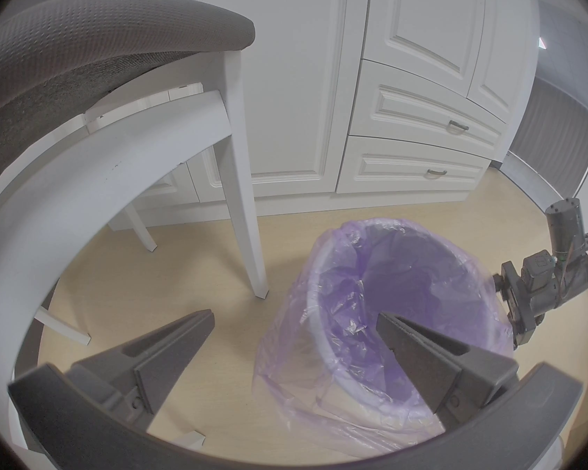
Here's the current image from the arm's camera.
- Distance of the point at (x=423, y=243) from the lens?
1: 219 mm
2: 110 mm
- 1
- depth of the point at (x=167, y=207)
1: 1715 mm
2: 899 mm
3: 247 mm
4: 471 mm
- 4
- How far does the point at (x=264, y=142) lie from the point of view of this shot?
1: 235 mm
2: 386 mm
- 2
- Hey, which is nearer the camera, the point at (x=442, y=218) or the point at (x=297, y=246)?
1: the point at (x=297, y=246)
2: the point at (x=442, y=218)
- 1
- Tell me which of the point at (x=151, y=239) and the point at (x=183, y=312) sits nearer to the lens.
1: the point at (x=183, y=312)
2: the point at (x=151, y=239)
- 1
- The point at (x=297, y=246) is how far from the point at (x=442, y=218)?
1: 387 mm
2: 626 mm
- 2
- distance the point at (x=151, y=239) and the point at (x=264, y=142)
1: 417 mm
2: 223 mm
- 1
